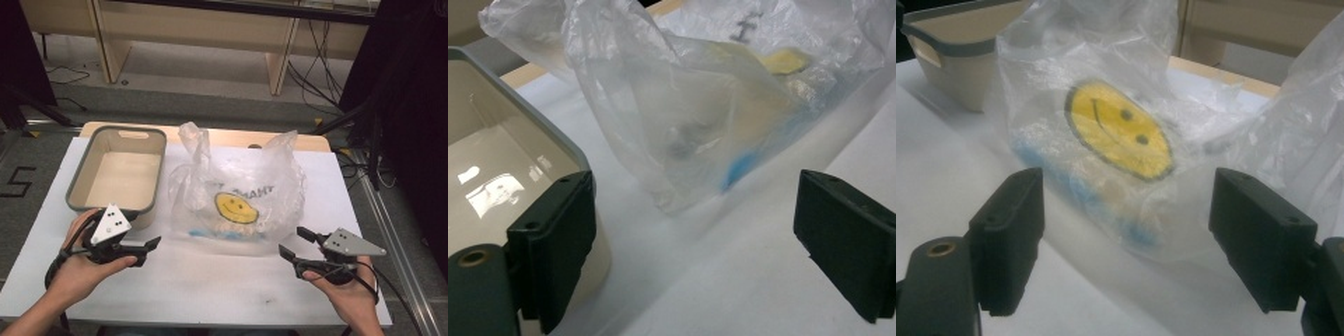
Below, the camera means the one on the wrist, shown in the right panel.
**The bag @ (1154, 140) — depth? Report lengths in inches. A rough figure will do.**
10 in

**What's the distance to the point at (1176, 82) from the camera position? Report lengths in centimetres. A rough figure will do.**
46 cm

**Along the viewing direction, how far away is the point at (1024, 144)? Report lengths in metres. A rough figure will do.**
0.24 m

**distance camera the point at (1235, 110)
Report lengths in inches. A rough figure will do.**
15 in

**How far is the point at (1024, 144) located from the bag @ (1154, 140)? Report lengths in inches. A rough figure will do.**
4 in

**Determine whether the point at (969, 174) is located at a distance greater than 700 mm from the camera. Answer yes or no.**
No

